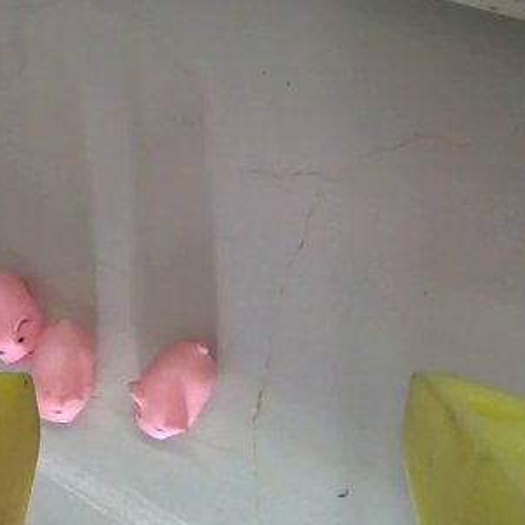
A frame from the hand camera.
After spinning the image half a turn, is the pig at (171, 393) on the right-hand side? -> yes
If each half of the frame held a separate inventory, which half's inventory, right or left, would contain the pig? -> left
